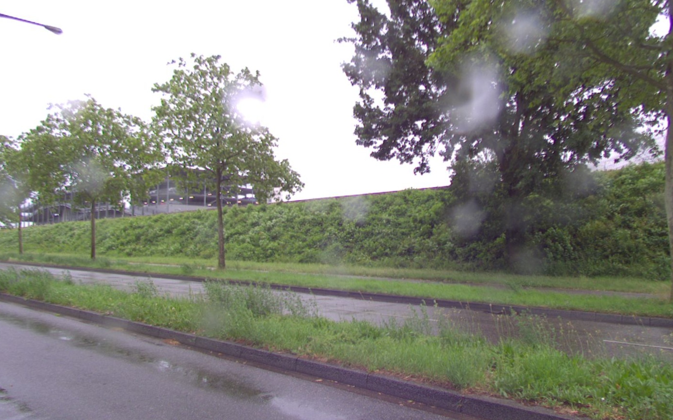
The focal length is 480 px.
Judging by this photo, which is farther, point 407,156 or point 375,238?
point 375,238

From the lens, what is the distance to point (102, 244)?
60637 mm

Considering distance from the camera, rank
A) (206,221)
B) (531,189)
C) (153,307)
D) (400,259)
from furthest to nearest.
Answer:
(206,221), (400,259), (531,189), (153,307)

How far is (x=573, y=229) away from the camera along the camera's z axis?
74.2 ft

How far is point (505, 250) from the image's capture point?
26.1m

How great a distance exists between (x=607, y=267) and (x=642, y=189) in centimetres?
661

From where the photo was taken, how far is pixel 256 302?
817 cm

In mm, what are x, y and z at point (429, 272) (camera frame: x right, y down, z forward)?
(4995, 3280, 25663)

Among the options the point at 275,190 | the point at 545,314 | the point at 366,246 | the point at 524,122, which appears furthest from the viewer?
the point at 366,246

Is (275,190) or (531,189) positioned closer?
(531,189)

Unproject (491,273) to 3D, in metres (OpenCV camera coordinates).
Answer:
(7.86, 3.15, 24.20)

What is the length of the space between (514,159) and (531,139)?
3.67 ft

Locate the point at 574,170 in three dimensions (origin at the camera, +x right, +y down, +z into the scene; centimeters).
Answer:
(1192, -189, 2409)

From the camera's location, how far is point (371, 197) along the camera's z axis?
40.0 m

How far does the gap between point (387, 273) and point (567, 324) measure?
46.4ft

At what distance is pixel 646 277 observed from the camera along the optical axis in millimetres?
19840

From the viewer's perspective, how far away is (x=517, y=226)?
79.2 feet

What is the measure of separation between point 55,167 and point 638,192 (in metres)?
34.2

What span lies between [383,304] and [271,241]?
27079mm

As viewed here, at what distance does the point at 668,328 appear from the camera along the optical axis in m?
9.66

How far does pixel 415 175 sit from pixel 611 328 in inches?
564

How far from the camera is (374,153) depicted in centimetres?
2491
